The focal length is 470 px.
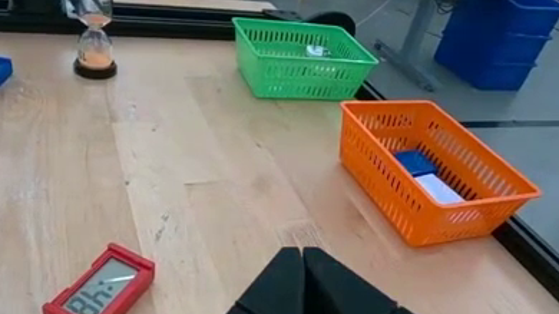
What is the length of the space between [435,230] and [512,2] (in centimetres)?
253.6

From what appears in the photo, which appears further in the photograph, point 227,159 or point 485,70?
point 485,70

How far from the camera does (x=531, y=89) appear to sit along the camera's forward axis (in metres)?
3.013

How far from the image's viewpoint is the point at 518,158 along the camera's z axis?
2285 millimetres

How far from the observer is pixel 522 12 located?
2.501m

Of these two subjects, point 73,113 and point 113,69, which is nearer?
point 73,113

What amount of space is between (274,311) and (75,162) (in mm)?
350

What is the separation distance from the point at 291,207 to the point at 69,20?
0.383m

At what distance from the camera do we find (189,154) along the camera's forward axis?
42.3 cm

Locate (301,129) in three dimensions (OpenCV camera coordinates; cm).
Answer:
(2.3, -2.8, 50.2)

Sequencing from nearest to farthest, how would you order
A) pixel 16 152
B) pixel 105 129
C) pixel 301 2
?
pixel 16 152 → pixel 105 129 → pixel 301 2

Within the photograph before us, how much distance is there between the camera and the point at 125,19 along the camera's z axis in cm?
60.7

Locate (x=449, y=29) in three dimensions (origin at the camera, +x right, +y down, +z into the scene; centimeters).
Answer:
(101.4, -76.0, 292.6)

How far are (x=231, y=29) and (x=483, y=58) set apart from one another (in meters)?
2.423

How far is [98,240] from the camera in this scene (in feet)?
1.041

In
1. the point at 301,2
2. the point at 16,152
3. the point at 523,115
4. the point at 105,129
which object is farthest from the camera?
the point at 301,2

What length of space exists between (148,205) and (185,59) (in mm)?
277

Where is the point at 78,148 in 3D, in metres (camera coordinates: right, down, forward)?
(-0.172, -0.007, 0.397)

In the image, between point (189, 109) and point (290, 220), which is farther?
point (189, 109)

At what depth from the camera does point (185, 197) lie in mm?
374

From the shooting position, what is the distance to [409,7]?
370.4 centimetres

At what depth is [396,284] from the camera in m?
0.343

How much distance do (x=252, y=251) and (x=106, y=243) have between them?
10.2cm
